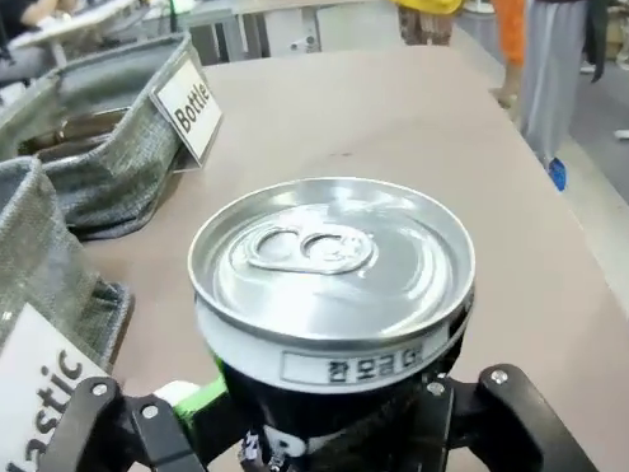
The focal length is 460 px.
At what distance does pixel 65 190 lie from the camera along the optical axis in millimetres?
324

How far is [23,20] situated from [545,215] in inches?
105.77

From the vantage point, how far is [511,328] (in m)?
0.24

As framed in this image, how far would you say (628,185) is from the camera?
6.131 feet

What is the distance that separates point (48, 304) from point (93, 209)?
0.15 m

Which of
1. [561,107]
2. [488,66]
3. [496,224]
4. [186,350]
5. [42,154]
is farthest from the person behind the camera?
[488,66]

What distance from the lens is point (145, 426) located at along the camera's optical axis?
3.74 inches

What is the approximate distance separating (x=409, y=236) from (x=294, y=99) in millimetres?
443

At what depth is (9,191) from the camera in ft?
0.82

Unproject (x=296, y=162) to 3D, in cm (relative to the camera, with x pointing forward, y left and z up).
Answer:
(41.0, 1.6, 6.6)

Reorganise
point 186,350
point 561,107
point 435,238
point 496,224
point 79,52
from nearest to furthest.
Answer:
1. point 435,238
2. point 186,350
3. point 496,224
4. point 561,107
5. point 79,52

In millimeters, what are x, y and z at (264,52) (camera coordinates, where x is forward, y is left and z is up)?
(2745, 309, 1154)

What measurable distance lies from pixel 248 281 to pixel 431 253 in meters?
0.04

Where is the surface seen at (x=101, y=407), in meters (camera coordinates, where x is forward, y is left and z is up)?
(0.097, 0.051, -0.041)

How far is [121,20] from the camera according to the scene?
71.97 inches

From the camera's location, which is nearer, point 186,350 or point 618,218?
point 186,350

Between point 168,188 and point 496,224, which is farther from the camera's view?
point 168,188

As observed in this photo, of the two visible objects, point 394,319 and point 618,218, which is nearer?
point 394,319

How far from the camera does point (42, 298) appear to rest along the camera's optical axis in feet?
0.67

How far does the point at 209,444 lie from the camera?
0.361 ft

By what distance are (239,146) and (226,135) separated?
1.35 inches

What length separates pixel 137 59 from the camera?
527 mm

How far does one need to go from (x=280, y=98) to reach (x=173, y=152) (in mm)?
178
